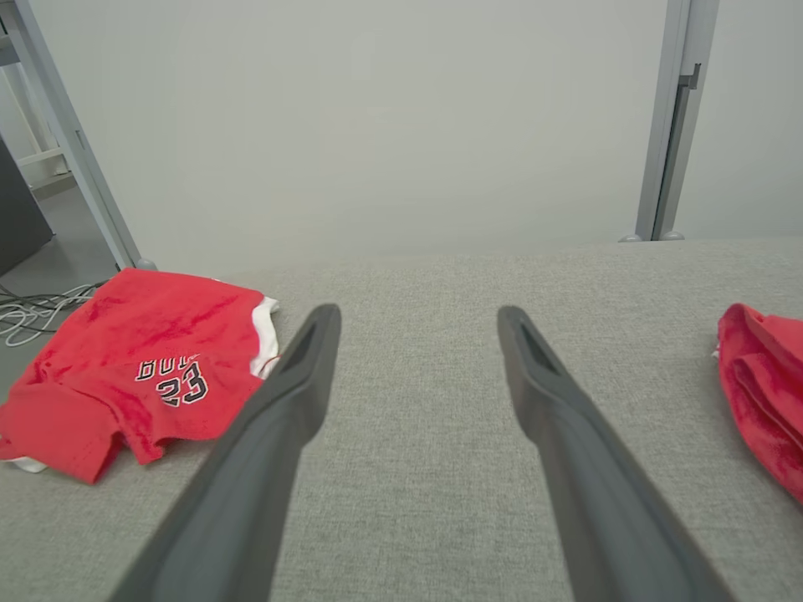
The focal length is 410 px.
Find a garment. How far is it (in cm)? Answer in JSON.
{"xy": [169, 395], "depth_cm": 27.0}
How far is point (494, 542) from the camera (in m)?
0.180
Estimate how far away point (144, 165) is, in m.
0.739
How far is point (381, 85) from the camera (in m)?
0.628
